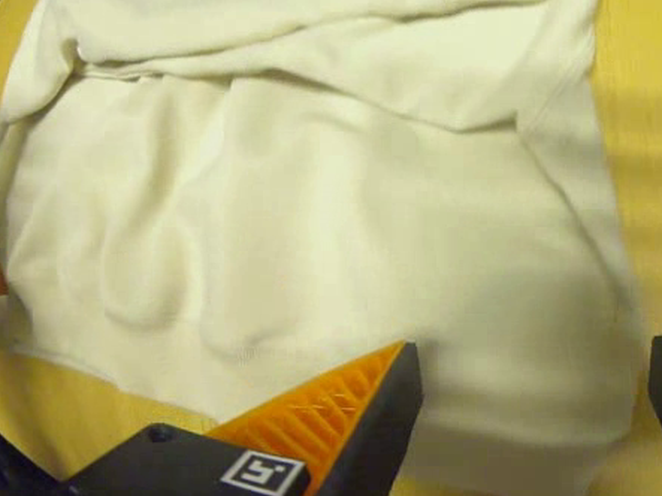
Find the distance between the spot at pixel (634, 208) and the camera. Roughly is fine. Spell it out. seven inches
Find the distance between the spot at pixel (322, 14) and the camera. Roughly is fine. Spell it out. nine inches
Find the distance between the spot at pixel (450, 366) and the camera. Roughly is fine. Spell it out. seven inches
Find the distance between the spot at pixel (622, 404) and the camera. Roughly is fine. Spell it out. six inches
